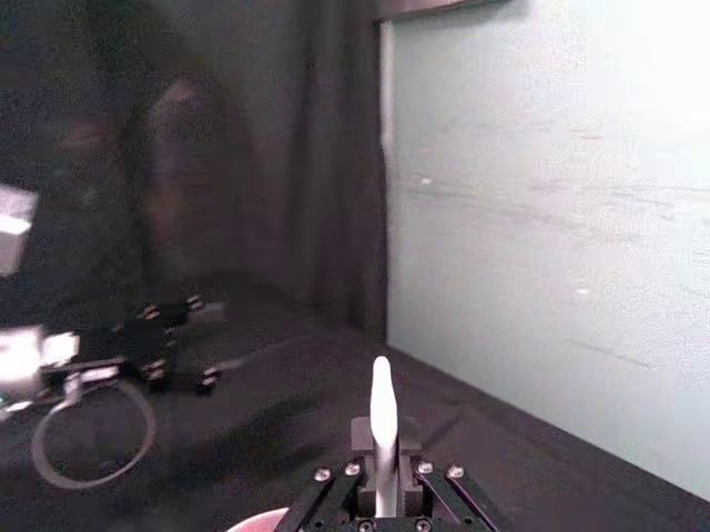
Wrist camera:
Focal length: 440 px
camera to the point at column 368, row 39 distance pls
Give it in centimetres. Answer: about 78.5 cm
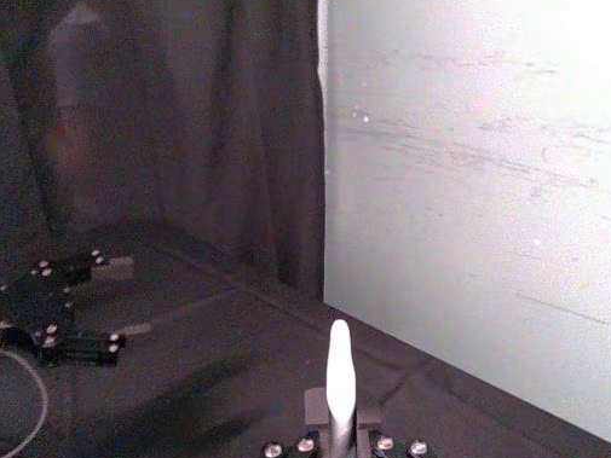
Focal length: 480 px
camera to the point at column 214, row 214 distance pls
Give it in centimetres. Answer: about 86.9 cm
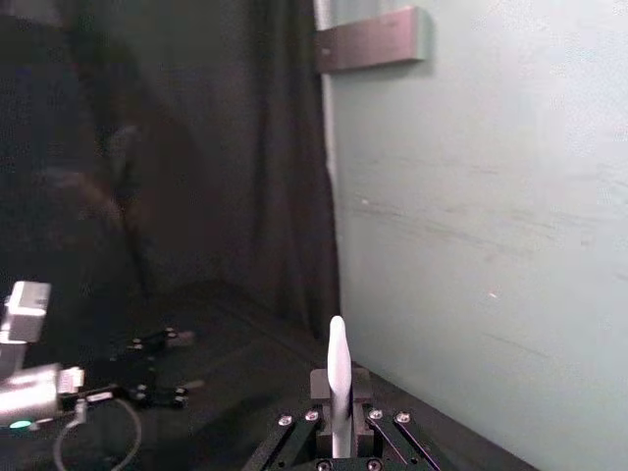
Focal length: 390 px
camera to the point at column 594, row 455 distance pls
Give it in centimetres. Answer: about 68.3 cm
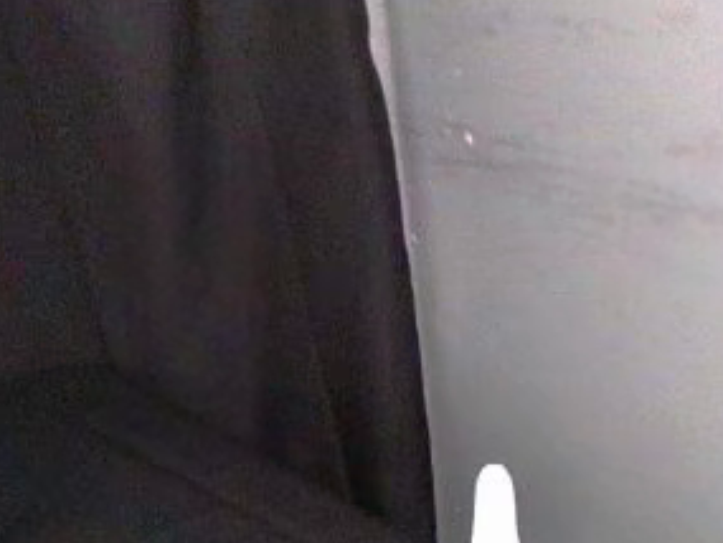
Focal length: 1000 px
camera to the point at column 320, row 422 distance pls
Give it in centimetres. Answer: about 103.7 cm
